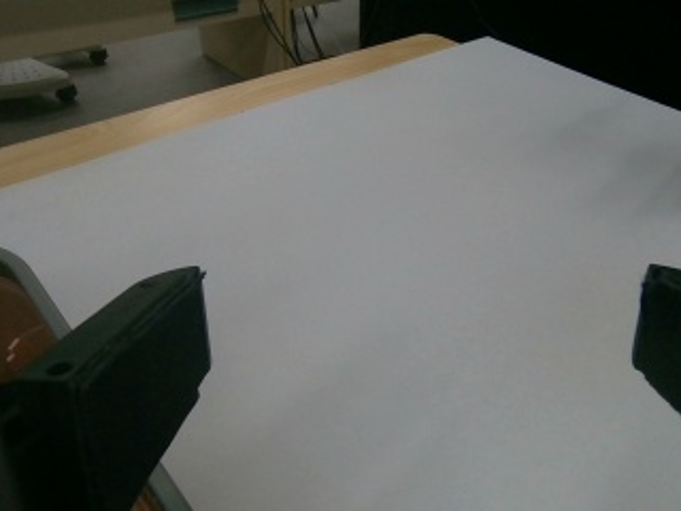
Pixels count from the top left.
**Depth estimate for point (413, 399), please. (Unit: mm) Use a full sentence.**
Point (413, 399) has a depth from the camera of 230 mm.

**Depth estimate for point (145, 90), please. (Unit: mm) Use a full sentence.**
Point (145, 90) has a depth from the camera of 1770 mm.

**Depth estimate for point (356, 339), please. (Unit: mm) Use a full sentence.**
Point (356, 339) has a depth from the camera of 256 mm.

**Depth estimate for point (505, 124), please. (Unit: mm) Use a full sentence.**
Point (505, 124) has a depth from the camera of 448 mm.

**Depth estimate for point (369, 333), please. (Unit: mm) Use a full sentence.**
Point (369, 333) has a depth from the camera of 259 mm.

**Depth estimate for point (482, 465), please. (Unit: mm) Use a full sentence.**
Point (482, 465) has a depth from the camera of 206 mm.

